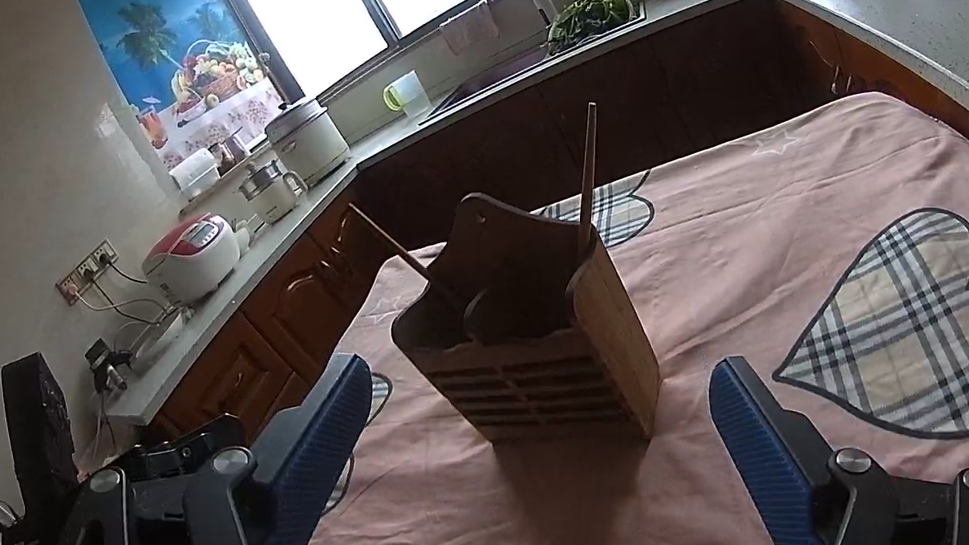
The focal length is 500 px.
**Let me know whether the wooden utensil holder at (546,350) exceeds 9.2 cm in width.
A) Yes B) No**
A

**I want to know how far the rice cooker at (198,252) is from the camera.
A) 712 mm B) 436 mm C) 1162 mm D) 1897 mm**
C

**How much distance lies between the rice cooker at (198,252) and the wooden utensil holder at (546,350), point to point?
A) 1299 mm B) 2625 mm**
A

